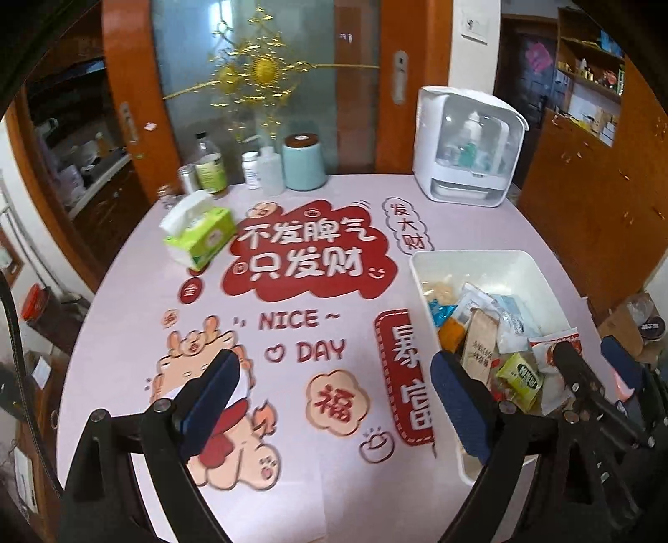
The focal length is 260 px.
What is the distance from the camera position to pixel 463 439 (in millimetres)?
72

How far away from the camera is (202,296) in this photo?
16.72 inches

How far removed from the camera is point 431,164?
0.524 metres

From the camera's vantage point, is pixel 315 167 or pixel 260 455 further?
pixel 315 167

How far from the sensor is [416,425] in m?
0.283

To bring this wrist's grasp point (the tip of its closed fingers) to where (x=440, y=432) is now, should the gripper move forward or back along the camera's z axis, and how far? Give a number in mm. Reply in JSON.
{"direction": "forward", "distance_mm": 114}

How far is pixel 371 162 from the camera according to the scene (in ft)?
2.355

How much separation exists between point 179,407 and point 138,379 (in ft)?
1.256

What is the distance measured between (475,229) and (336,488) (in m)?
0.588

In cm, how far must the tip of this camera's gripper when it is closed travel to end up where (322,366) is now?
22.8

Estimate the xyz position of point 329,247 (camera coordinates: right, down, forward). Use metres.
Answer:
(-0.005, -0.069, 0.498)

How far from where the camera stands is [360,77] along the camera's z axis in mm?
519

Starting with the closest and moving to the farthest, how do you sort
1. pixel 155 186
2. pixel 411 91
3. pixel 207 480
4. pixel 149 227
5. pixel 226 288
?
pixel 207 480, pixel 226 288, pixel 411 91, pixel 149 227, pixel 155 186

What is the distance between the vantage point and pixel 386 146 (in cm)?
66.3

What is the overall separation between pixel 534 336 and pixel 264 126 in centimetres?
77.2

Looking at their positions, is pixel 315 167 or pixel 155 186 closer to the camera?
pixel 315 167

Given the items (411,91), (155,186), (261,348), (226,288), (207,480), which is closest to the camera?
(207,480)

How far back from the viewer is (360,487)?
0.235 metres

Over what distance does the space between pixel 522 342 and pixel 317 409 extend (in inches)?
11.62

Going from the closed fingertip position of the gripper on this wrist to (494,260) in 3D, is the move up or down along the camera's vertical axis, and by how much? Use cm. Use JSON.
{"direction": "up", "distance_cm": 7.4}

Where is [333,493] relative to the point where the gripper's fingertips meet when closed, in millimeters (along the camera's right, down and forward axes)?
(2, 215, 100)

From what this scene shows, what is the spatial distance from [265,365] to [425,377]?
0.732 feet

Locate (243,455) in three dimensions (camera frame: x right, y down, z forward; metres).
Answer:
(-0.113, 0.219, 0.259)

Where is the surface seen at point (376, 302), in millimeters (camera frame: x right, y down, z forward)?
(72, 31, 412)

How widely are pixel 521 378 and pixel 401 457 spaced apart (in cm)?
18.5

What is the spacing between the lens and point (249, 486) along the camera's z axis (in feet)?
0.760
